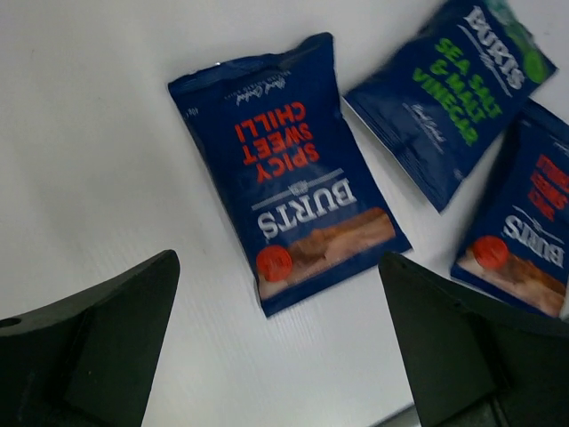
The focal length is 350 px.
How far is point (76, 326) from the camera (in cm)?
7.6
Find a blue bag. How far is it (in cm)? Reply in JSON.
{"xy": [437, 104], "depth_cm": 29.6}
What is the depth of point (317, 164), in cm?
27.7
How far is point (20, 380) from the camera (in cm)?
6.0
